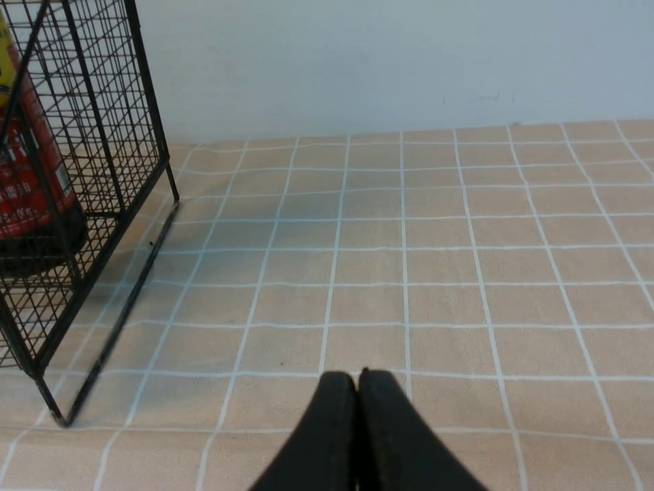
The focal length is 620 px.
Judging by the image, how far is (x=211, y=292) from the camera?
0.414 metres

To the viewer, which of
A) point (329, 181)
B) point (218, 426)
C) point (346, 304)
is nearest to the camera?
point (218, 426)

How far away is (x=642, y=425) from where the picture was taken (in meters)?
0.293

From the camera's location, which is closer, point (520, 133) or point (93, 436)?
point (93, 436)

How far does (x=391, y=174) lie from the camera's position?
53.6cm

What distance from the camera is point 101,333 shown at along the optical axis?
0.388m

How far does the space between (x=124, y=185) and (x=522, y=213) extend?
304 mm

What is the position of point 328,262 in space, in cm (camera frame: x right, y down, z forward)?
(0.1, 1.2, 43.1)

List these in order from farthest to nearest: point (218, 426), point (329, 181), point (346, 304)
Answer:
1. point (329, 181)
2. point (346, 304)
3. point (218, 426)

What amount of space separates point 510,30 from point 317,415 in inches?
20.65

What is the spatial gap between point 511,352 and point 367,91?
324 millimetres

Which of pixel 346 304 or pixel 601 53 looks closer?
pixel 346 304

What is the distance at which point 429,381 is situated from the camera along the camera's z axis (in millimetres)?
329

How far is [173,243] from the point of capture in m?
0.472

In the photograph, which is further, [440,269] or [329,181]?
[329,181]

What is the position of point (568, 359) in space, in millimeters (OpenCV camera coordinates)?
(131, 62, 333)

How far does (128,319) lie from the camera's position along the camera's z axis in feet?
1.305

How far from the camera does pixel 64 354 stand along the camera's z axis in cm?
37.2

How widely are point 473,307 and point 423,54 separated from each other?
0.280 m

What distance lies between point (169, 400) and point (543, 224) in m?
0.286

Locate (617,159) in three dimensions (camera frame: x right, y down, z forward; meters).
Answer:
(0.245, -0.072, 0.521)

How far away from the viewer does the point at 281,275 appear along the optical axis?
0.423 metres

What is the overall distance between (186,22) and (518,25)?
0.291 m
